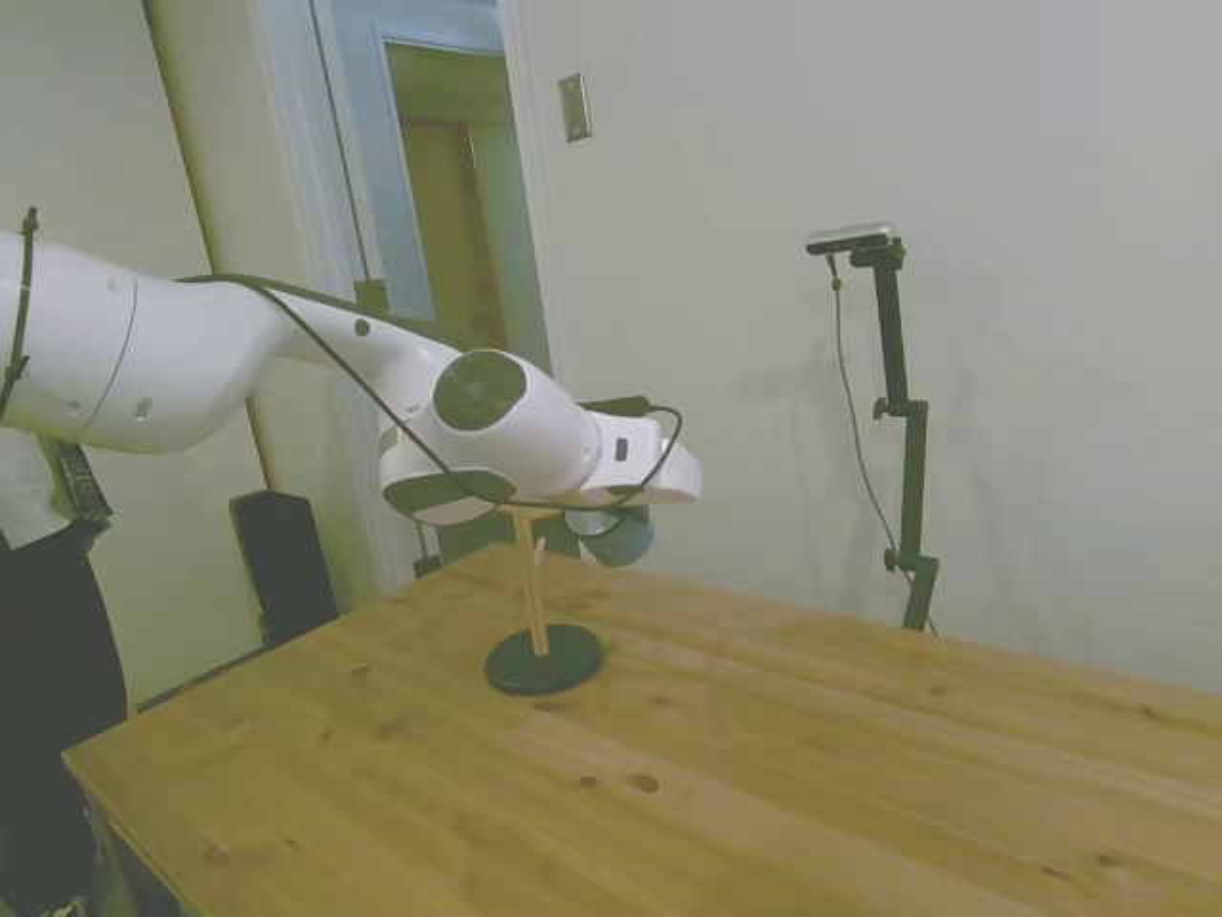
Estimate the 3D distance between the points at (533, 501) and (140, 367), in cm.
38.6
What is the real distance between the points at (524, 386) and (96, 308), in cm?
26.0
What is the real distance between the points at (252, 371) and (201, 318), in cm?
4.8
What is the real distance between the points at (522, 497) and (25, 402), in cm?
41.0
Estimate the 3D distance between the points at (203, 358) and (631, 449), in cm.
33.3
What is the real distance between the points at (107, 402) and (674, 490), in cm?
42.2
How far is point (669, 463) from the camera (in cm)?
66.6
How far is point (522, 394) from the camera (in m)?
0.544
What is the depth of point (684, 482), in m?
0.674
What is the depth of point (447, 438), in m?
0.553
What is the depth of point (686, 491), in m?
0.677
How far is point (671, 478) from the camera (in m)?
0.662
